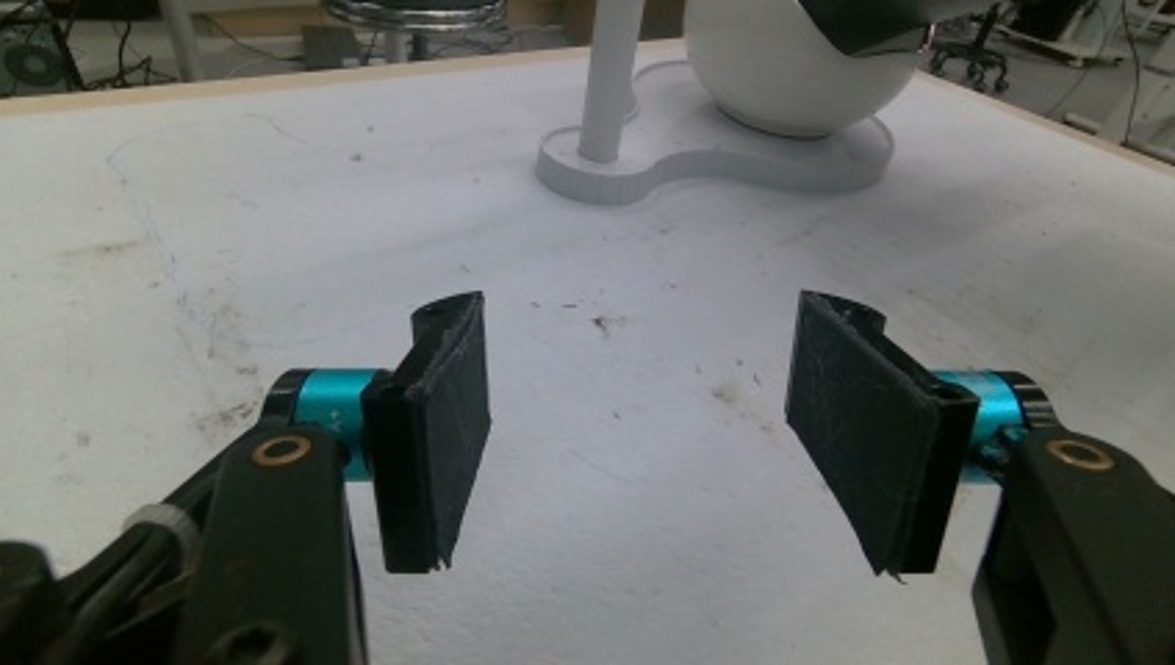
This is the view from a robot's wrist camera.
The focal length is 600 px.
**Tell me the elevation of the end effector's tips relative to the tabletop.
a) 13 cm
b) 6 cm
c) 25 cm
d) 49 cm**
b)

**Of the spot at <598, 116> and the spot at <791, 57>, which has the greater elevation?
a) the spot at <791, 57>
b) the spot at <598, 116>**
a)

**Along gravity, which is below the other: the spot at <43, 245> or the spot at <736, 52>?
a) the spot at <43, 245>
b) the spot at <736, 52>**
a)

